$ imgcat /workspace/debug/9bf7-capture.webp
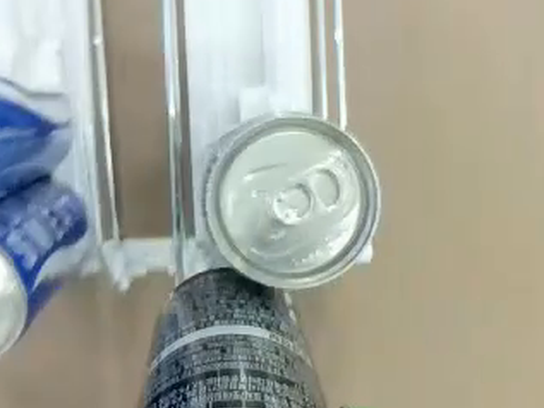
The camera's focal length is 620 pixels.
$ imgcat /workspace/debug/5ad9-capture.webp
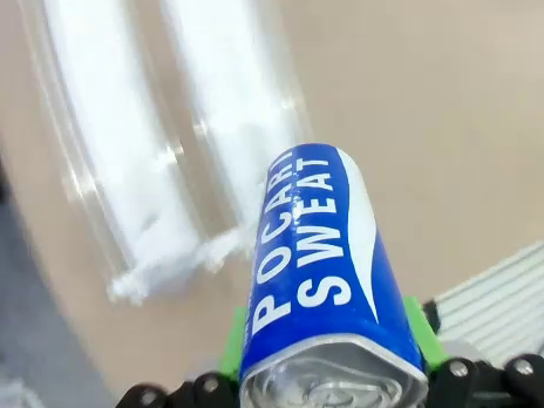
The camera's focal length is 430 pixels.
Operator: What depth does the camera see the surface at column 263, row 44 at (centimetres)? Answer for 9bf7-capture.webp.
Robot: 32.0 cm.
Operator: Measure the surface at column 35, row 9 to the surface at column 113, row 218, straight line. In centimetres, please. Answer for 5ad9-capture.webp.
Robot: 22.4 cm.
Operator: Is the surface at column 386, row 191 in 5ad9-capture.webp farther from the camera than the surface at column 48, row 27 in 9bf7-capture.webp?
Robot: Yes.
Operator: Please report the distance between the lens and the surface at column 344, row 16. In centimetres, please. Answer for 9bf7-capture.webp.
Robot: 32.8 cm.
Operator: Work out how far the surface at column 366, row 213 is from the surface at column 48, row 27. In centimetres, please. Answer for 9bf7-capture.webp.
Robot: 19.7 cm.
